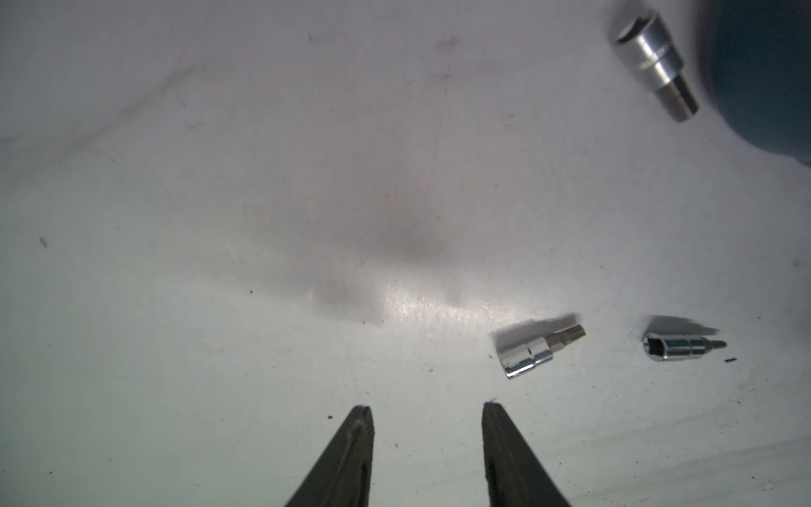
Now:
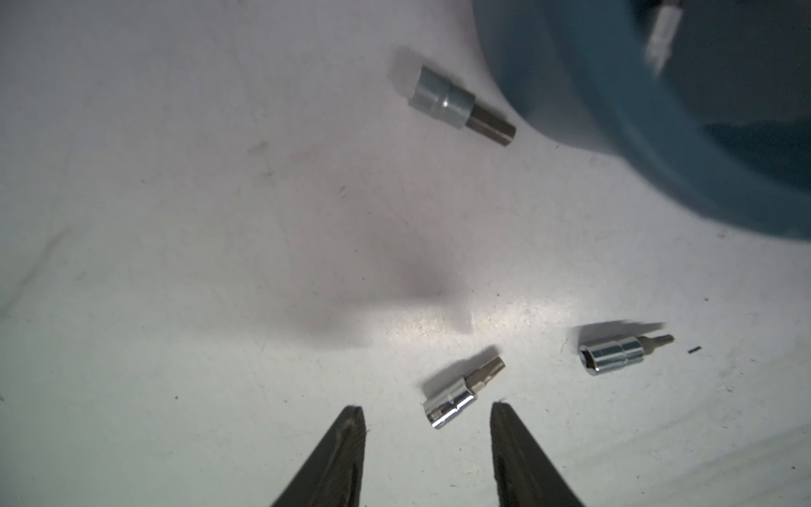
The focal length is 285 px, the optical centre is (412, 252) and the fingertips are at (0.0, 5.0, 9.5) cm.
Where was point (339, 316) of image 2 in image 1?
[452, 248]
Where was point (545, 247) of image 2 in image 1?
[660, 233]
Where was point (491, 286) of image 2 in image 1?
[599, 257]
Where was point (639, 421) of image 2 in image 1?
[660, 413]
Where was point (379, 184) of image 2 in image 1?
[546, 123]
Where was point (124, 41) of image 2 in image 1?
out of view
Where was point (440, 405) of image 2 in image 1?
[517, 358]
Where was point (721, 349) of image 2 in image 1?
[749, 364]
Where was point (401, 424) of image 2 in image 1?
[464, 371]
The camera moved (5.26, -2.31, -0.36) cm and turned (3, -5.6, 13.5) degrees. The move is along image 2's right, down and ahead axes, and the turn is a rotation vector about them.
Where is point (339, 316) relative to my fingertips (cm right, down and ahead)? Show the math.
In image 1: (452, 248)
Lens distortion: small
Corrected for the turn = (452, 248) rotated by (-3, 5.6, -13.5) degrees = (480, 250)
Disparity in x = 480 - 339 = 141 px
Pixels from centre = 480 - 412 = 68 px
Depth = (focal length * move right - pixels from centre * move ahead) / disparity = (285 * 5.26 - 68 * (-0.36)) / 141 = (1499.1 - (-24.48)) / 141 = 1523.58 / 141 = 10.8 cm
Right of the camera = (x - centre x) * depth / focal length = (339 - 412) * 10.8 / 285 = -2.8 cm
Down from the camera = (y - centre y) * depth / focal length = (316 - 252) * 10.8 / 285 = 2.4 cm
Offset = (right, down, depth) - fingertips = (-2.8, 2.4, 10.8) - (0.0, 5.0, 9.5) = (-2.8, -2.6, 1.3) cm
If I closed now, would that point be between the fingertips? no
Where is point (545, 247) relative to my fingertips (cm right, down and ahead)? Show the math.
In image 1: (660, 233)
Lens distortion: small
Corrected for the turn = (660, 233) rotated by (-3, 5.6, -13.5) degrees = (700, 181)
Disparity in x = 700 - 545 = 155 px
Pixels from centre = 700 - 412 = 288 px
Depth = (focal length * move right - pixels from centre * move ahead) / disparity = (285 * 5.26 - 288 * (-0.36)) / 155 = (1499.1 - (-103.68)) / 155 = 1602.78 / 155 = 10.3 cm
Right of the camera = (x - centre x) * depth / focal length = (545 - 412) * 10.3 / 285 = 4.8 cm
Down from the camera = (y - centre y) * depth / focal length = (247 - 252) * 10.3 / 285 = -0.2 cm
Offset = (right, down, depth) - fingertips = (4.8, -0.2, 10.3) - (0.0, 5.0, 9.5) = (4.8, -5.2, 0.8) cm
If I closed now, would that point be between the fingertips? no
